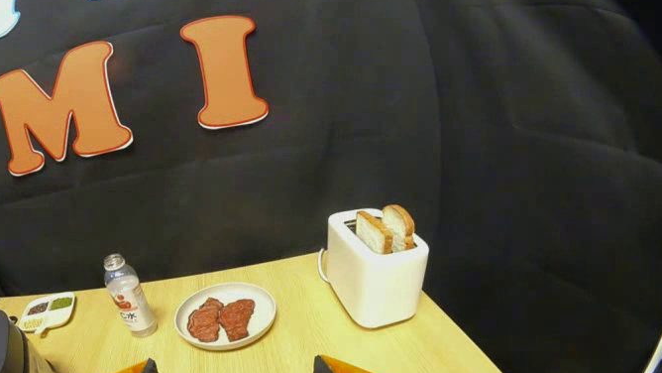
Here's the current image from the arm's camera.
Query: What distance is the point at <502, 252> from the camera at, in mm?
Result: 717 mm
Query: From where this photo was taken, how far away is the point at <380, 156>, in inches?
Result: 31.5 in
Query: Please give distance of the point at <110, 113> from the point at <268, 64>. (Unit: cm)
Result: 37.3 cm
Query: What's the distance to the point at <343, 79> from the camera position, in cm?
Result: 72.5 cm
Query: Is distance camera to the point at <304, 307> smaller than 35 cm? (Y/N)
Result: N
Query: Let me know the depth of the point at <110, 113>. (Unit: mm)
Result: 559 mm
